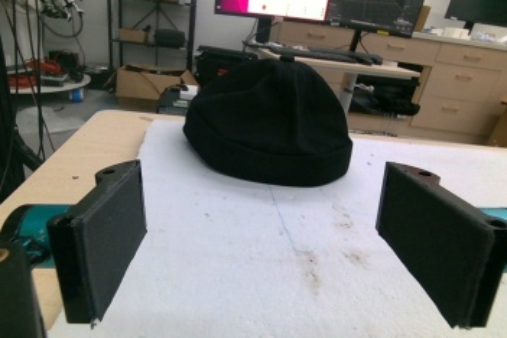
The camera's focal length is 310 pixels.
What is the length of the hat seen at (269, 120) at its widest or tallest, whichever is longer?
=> 18.2 cm
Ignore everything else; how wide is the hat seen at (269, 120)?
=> 12.8 cm
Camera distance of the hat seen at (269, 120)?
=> 30.9 cm
